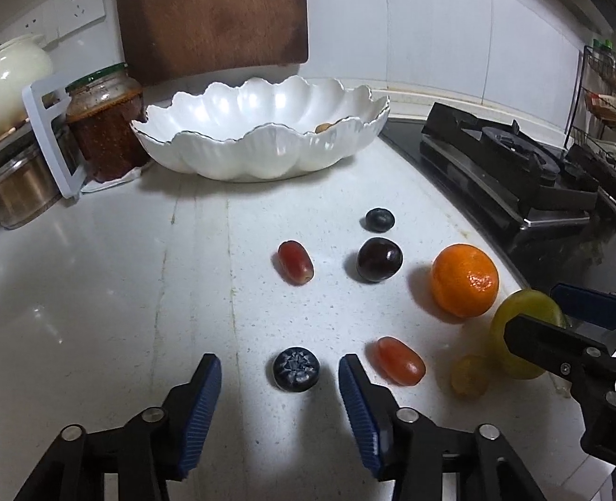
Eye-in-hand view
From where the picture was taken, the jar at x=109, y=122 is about 10 in away.
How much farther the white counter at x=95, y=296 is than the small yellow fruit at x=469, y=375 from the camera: 2 in.
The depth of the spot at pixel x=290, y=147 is 8 in.
